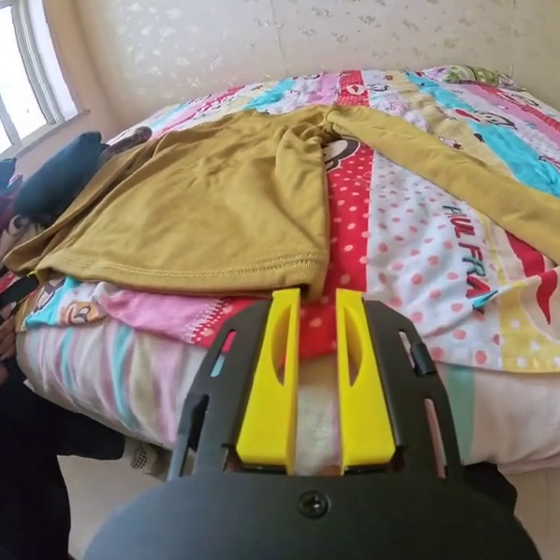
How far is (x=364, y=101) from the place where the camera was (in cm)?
69.3

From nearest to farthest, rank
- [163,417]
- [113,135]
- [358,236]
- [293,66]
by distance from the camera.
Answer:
[163,417] → [358,236] → [293,66] → [113,135]

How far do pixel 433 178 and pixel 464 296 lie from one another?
191 mm

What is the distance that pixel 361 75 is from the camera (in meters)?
1.078

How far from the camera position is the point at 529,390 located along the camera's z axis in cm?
11.1

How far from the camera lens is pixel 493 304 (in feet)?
0.486

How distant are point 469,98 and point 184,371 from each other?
1118mm

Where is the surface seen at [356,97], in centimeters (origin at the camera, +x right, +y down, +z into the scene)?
(24.0, -62.1, 75.3)

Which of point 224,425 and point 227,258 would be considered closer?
point 224,425

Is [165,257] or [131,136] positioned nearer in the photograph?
[165,257]

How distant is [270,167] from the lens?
1.224 ft

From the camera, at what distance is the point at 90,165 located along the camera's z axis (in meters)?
0.531

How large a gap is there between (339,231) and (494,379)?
17.8 cm

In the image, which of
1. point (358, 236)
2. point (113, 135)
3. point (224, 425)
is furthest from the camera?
point (113, 135)

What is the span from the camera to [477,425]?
0.119 metres

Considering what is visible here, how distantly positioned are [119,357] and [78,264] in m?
0.195

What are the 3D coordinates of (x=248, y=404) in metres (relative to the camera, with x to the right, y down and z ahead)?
(-0.010, 0.035, 0.070)

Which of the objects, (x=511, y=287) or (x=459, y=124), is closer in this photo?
(x=511, y=287)

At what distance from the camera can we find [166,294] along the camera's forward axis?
0.231 metres

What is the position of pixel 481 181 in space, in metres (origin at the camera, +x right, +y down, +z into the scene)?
(0.214, -0.113, 0.222)

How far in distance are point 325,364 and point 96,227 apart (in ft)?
1.401

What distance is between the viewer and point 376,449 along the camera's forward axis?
0.055 metres

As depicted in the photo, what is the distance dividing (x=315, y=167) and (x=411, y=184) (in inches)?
5.00
